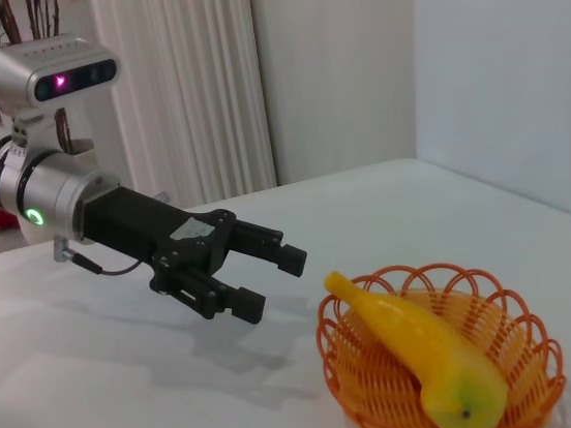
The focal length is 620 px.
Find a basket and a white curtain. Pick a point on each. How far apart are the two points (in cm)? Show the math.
Basket: pixel (531, 352), depth ≈ 35.3 cm
White curtain: pixel (181, 94), depth ≈ 143.1 cm
Gap in the image plane ≈ 58.5 cm
Depth gap = 143.1 - 35.3 = 107.8 cm
Total distance = √(gap in the image plane² + depth gap²) = √(58.5² + 107.8²) = 122.7 cm
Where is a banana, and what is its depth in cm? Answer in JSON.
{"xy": [428, 346], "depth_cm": 34.3}
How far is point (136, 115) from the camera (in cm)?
139.6
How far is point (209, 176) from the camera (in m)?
1.544
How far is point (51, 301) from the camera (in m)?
0.564
